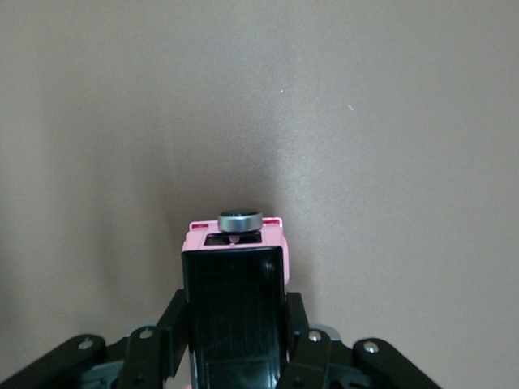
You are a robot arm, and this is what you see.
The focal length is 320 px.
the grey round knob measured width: 1.0cm
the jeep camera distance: 13.3cm
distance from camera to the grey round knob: 14.2cm
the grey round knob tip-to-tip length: 2.0cm
